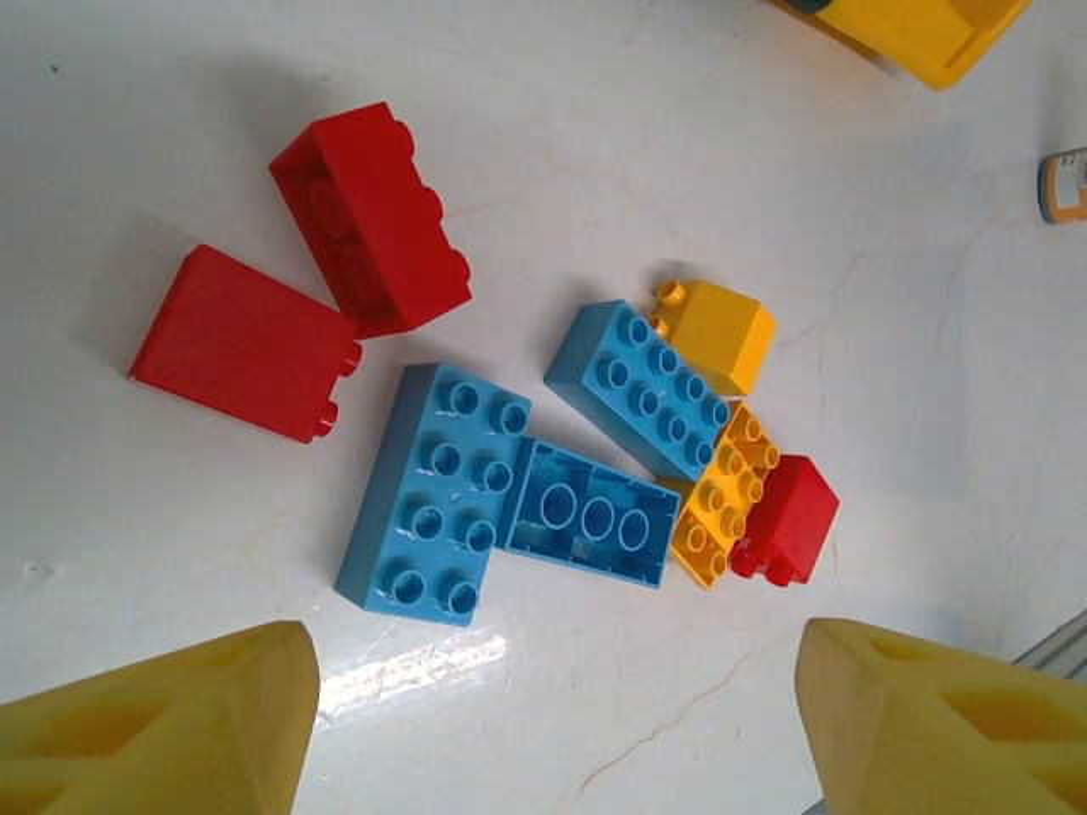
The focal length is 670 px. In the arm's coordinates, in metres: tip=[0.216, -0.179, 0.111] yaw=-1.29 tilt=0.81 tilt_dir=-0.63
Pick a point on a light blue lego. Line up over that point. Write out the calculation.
Light blue lego: at (586, 517)
Where the gripper would land: (311, 553)
Error right in the image ≈ 0.078 m
Error up in the image ≈ 0.003 m
Image right, in the arm's axes = (cos(yaw), sin(yaw)) = (cos(-1.29), sin(-1.29)) = (0.277, -0.961)
Image up, in the arm's axes = (-sin(yaw), cos(yaw)) = (0.961, 0.277)
Move = error right × image right + error up × image up = 0.078 × (0.277, -0.961) + 0.003 × (0.961, 0.277) = (0.024, -0.074) m
New position = tip + move = (0.216, -0.179) + (0.024, -0.074) = (0.240, -0.253) m
Length of the move = √(0.024² + (-0.074)²) = 0.078 m
Lined up before moving (within 0.02 m)? 0.078 ≥ 0.02, so no
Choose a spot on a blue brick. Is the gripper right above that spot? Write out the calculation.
Blue brick: at (425, 535)
Where the gripper would land: (311, 553)
Error right in the image ≈ 0.020 m
Error up in the image ≈ 0.005 m
Image right, in the arm's axes = (cos(yaw), sin(yaw)) = (cos(-1.29), sin(-1.29)) = (0.277, -0.961)
Image up, in the arm's axes = (-sin(yaw), cos(yaw)) = (0.961, 0.277)
Move = error right × image right + error up × image up = 0.020 × (0.277, -0.961) + 0.005 × (0.961, 0.277) = (0.010, -0.018) m
New position = tip + move = (0.216, -0.179) + (0.010, -0.018) = (0.226, -0.197) m
Length of the move = √(0.010² + (-0.018)²) = 0.021 m
Lined up (within 0.02 m)? 0.021 ≥ 0.02, so no
